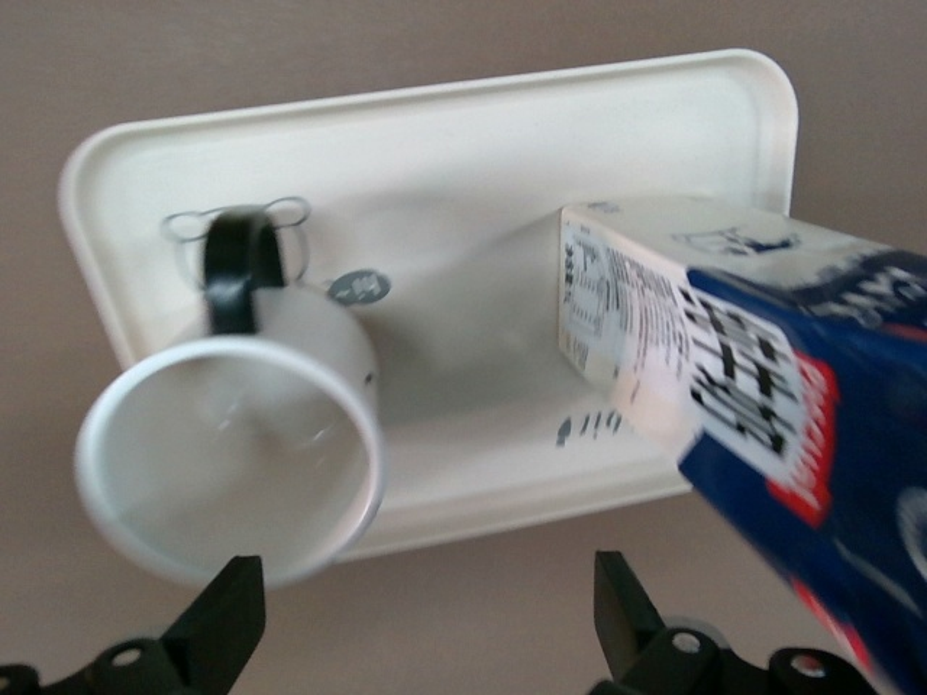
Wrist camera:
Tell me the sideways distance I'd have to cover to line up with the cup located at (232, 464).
Probably 9.2 centimetres to the left.
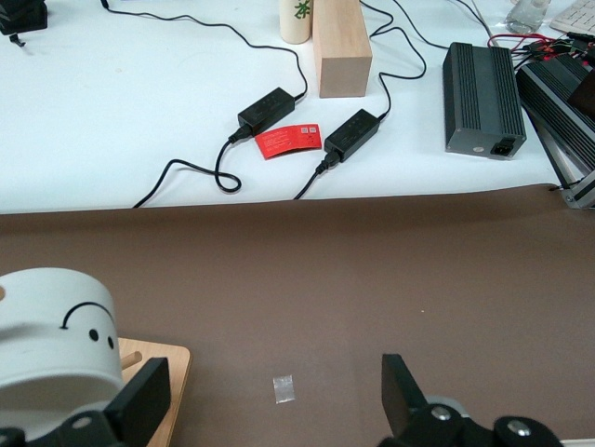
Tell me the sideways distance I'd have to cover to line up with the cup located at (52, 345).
Probably 12.9 centimetres to the left.
